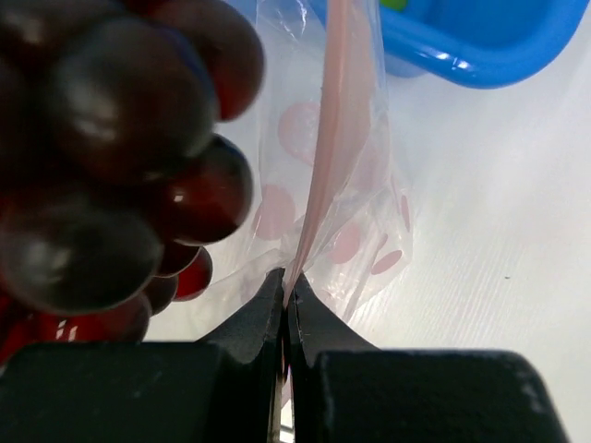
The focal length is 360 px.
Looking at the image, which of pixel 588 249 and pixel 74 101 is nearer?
pixel 74 101

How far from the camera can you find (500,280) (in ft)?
1.018

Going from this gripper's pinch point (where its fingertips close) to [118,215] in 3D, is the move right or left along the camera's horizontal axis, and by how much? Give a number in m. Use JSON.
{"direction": "left", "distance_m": 0.033}

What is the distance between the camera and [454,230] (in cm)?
30.5

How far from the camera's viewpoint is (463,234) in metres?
0.305

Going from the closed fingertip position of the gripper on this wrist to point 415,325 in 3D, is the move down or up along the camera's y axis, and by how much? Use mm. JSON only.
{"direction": "down", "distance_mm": 68}

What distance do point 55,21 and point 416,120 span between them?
272 mm

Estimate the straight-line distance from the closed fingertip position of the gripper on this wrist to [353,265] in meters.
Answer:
0.164

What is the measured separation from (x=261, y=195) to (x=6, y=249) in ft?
0.756

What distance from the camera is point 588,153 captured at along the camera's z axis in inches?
11.74

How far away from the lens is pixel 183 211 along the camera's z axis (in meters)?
0.086

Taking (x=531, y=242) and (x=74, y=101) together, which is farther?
(x=531, y=242)

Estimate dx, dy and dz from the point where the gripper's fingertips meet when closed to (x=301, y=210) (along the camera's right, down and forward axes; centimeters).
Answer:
(0.9, -3.2, 15.0)

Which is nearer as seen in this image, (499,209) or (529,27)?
(529,27)

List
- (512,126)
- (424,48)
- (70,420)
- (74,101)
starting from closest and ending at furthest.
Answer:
(70,420), (74,101), (424,48), (512,126)

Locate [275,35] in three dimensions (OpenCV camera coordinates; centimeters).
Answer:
(-1.5, -14.7, 27.9)

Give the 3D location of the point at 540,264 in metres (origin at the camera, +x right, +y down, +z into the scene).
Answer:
(0.212, 0.034, 0.309)

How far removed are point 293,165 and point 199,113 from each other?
0.728 ft

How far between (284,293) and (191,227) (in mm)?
38

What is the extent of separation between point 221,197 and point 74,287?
36 millimetres

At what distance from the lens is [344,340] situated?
7.8 cm

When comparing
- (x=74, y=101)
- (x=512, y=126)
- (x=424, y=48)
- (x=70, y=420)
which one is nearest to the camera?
(x=70, y=420)

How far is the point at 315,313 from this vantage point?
95 mm

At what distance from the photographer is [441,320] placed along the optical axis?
12.37 inches

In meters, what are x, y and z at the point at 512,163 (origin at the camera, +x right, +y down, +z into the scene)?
(0.180, -0.051, 0.299)

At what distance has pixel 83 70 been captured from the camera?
0.208 feet
